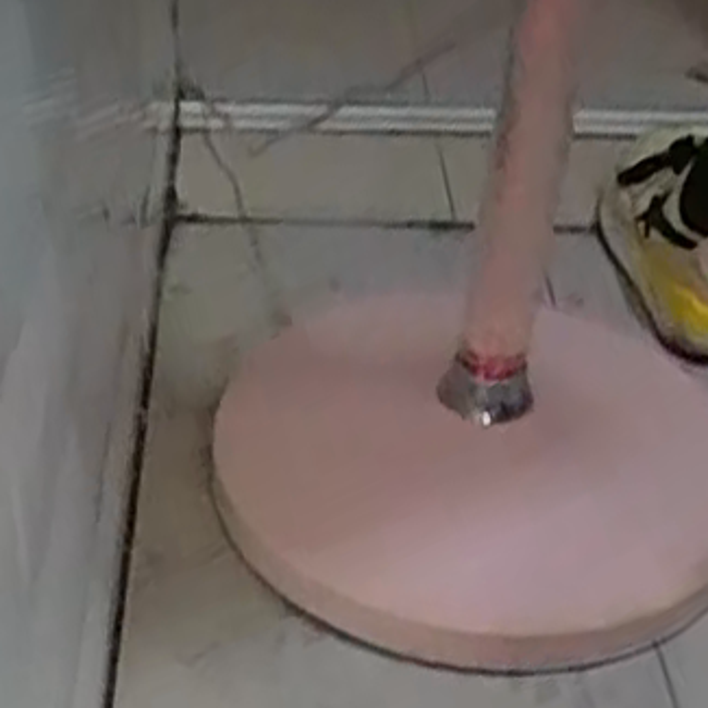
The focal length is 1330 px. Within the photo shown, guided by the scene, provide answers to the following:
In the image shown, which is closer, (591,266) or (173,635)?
(173,635)

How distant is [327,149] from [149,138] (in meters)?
0.166

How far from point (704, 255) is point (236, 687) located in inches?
18.87

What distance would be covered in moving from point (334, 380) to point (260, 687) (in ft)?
0.877

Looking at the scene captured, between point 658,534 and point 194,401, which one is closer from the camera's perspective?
point 658,534

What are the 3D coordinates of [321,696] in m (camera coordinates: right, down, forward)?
(-0.017, 0.186, 0.713)

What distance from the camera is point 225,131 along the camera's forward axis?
55.31 inches

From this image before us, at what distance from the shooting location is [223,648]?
750mm

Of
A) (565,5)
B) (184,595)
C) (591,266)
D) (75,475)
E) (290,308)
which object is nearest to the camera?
(565,5)

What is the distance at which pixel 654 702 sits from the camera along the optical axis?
2.395 feet

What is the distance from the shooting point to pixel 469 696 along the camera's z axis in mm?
717

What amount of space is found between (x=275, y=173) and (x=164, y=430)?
37.3 cm

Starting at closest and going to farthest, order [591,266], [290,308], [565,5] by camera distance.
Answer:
1. [565,5]
2. [290,308]
3. [591,266]

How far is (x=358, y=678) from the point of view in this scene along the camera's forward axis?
2.374ft

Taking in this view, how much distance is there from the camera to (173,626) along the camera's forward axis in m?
0.768

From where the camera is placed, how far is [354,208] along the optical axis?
133.5 cm

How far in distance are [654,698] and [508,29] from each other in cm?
36.8

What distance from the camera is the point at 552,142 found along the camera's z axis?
753 millimetres

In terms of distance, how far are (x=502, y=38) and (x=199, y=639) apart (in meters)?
0.373

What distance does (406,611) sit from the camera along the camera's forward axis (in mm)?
732

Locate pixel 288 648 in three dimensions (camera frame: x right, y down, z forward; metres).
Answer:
(-0.037, 0.166, 0.741)

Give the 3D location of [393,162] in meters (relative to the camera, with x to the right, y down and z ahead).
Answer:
(0.038, -0.190, 1.354)

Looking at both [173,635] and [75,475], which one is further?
[75,475]
